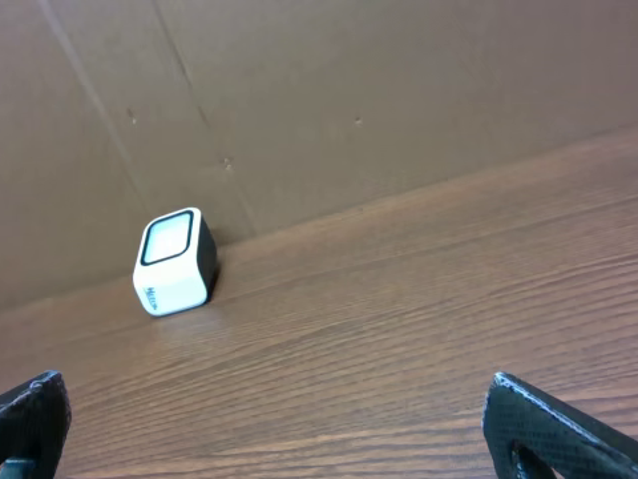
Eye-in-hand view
Depth difference? the spot at (150, 80) vs. the spot at (441, 297). Round it. Answer: 0.15m behind.
Depth to the spot at (103, 37), please. Round it. Answer: I'd estimate 0.53m.
What is the distance between the camera and the spot at (35, 186)? Round it. Answer: Approximately 0.64m.
Out of the spot at (313, 442) and the spot at (378, 173), which is closer in? Answer: It looks like the spot at (313, 442) is nearer.
What distance separates the spot at (524, 64) from the camera? Round it. Answer: Somewhere near 0.55m.
Estimate, in the real 3D scene, the distance from the spot at (313, 442) to the spot at (441, 297). Round it. Answer: Approximately 0.18m.
